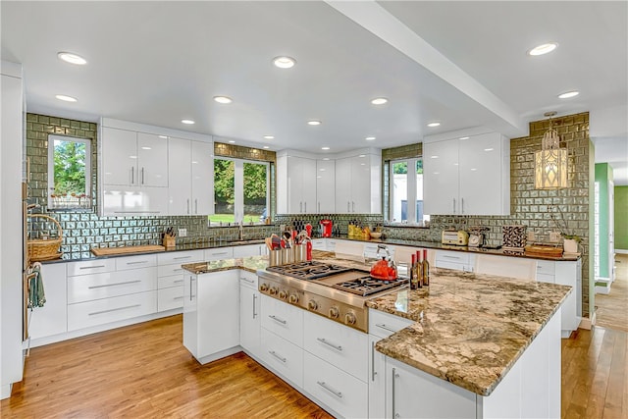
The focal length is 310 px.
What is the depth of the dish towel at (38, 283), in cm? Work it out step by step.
Opposite edges: (36, 262), (36, 308)
True size: about 38.9 cm
Size in the image = 308 - 262 = 46 px
Distance = focal length * true size / size in the image = 310 * 38.9 / 46 = 262.2 cm
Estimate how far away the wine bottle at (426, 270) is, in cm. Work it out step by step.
Opposite edges: (425, 249), (425, 286)
True size: about 24.7 cm
Size in the image = 286 - 249 = 37 px
Distance = focal length * true size / size in the image = 310 * 24.7 / 37 = 206.9 cm
